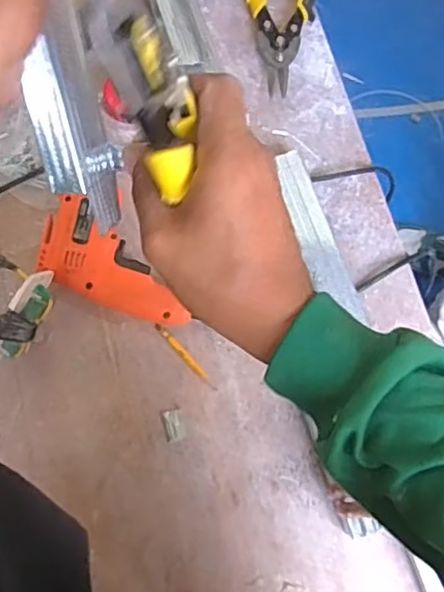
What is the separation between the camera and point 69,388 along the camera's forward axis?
70.0cm

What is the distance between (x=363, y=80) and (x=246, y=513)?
127.5cm

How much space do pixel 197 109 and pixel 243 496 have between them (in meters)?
0.476

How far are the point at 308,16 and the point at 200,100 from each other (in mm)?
579

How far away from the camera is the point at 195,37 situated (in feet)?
2.515

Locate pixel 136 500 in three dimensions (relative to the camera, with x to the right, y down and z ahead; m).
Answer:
(-0.090, 0.213, 0.682)

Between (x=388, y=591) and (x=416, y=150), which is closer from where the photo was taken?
(x=388, y=591)

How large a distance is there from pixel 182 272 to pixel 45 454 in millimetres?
428

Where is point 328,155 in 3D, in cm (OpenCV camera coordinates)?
(13.5, -17.9, 79.1)

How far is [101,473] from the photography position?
2.248 feet

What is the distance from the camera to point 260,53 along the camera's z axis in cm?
80.8

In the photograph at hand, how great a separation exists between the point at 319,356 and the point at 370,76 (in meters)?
1.471

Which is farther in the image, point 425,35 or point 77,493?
point 425,35

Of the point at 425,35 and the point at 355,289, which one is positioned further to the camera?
the point at 425,35

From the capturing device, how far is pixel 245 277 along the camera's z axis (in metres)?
0.326

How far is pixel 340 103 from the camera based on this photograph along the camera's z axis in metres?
0.807

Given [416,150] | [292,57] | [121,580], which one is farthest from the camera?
[416,150]

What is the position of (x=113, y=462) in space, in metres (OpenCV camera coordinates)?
(-0.117, 0.177, 0.690)

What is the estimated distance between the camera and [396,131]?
157.6cm

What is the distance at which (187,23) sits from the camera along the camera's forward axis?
2.520 ft

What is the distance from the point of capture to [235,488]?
0.690 meters

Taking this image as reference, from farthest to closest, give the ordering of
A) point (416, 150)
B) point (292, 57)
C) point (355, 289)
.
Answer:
point (416, 150)
point (292, 57)
point (355, 289)

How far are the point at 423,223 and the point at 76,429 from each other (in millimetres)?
1122
